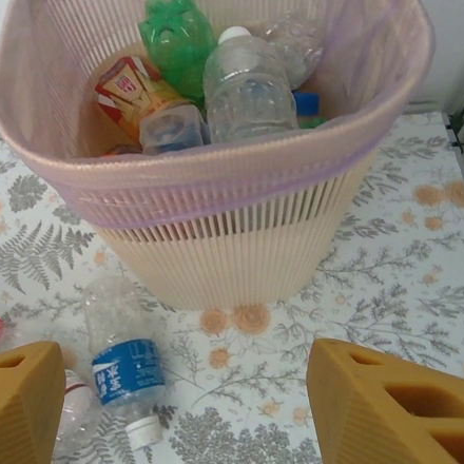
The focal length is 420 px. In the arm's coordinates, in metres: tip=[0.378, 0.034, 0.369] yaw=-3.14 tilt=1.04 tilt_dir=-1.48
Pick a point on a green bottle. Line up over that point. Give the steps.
Green bottle: at (178, 26)
Going straight down, the gripper lands at: (241, 448)
Error right in the picture ≈ -0.020 m
Error up in the picture ≈ 0.278 m
Picture right, in the arm's axes = (cos(yaw), sin(yaw)) = (cos(-3.14), sin(-3.14)) = (-1.000, -0.002)
Picture up, in the arm's axes = (-sin(yaw), cos(yaw)) = (0.002, -1.000)
Move = error right × picture right + error up × picture up = -0.020 × (-1.000, -0.002) + 0.278 × (0.002, -1.000) = (0.021, -0.278) m
New position = tip + move = (0.378, 0.034) + (0.021, -0.278) = (0.399, -0.244) m
Distance to move = √(0.021² + (-0.278)²) = 0.279 m
Lined up before the move (within 0.02 m)? 0.279 ≥ 0.02, so no
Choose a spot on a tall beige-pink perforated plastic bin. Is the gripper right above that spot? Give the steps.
Tall beige-pink perforated plastic bin: at (234, 252)
Going straight down, the gripper lands at: (241, 448)
Error right in the picture ≈ 0.010 m
Error up in the picture ≈ 0.120 m
Picture right, in the arm's axes = (cos(yaw), sin(yaw)) = (cos(-3.14), sin(-3.14)) = (-1.000, -0.002)
Picture up, in the arm's axes = (-sin(yaw), cos(yaw)) = (0.002, -1.000)
Move = error right × picture right + error up × picture up = 0.010 × (-1.000, -0.002) + 0.120 × (0.002, -1.000) = (-0.010, -0.120) m
New position = tip + move = (0.378, 0.034) + (-0.010, -0.120) = (0.368, -0.086) m
Distance to move = √((-0.010)² + (-0.120)²) = 0.120 m
Lined up (within 0.02 m)? 0.120 ≥ 0.02, so no
